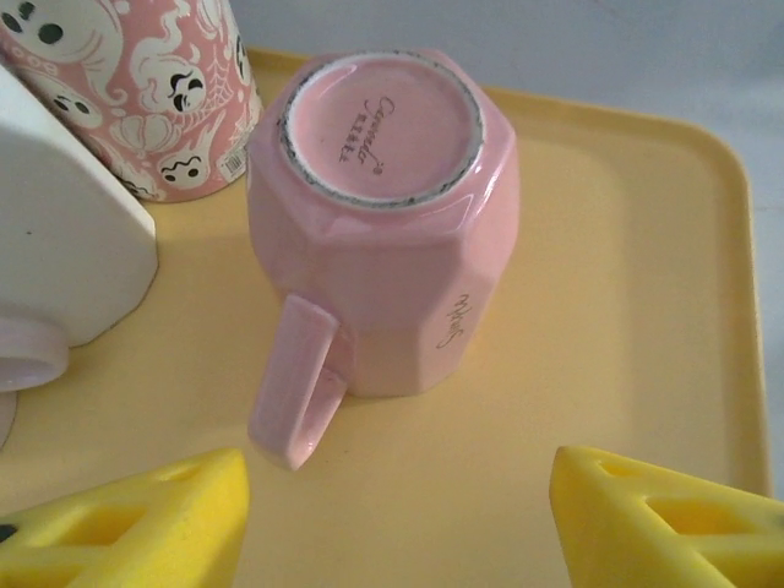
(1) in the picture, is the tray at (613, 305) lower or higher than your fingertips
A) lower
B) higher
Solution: B
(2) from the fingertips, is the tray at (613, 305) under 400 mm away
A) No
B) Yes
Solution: B
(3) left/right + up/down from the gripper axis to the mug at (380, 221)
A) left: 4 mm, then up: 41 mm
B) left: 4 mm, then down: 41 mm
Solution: A
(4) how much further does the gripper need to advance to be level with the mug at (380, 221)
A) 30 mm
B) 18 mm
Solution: A
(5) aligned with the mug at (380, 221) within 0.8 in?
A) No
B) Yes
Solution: A
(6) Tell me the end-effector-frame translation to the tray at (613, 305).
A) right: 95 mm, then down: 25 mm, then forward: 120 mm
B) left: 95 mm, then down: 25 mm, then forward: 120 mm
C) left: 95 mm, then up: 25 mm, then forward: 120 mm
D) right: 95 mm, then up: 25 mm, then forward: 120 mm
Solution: A
